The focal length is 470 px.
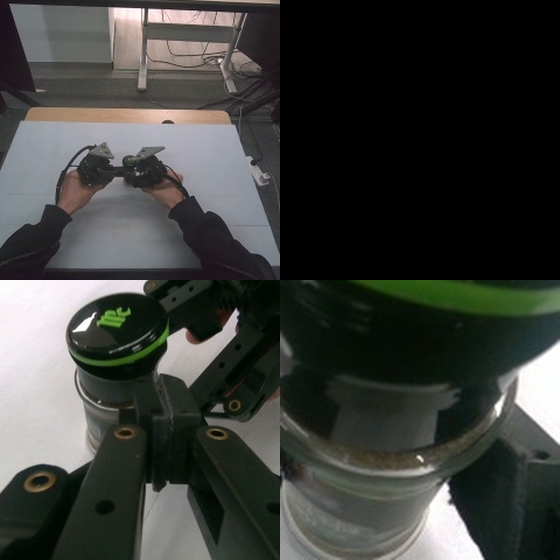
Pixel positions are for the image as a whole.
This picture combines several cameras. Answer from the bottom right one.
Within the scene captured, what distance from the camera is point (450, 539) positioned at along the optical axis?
0.142 meters

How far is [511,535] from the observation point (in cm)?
8.1

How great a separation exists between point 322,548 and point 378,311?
0.274ft

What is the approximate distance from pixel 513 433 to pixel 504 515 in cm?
1.4

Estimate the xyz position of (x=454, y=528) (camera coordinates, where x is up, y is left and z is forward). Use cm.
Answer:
(-3.1, -0.9, 14.3)

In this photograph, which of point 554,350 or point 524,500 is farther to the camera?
point 554,350

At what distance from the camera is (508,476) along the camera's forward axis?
81mm

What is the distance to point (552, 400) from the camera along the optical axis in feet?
0.556

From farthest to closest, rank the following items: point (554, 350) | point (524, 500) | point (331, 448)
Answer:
point (554, 350) > point (524, 500) > point (331, 448)

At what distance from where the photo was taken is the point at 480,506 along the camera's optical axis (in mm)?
91

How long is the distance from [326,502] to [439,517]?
0.076 m

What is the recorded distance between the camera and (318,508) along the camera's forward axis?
0.259ft

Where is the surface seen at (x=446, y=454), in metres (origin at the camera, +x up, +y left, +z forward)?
(-0.005, -0.003, 0.064)

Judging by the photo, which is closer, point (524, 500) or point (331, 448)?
point (331, 448)

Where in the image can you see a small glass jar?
(356, 500)

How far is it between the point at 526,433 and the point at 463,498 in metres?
0.021

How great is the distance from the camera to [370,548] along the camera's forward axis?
0.099 meters

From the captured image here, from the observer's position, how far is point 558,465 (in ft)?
0.255
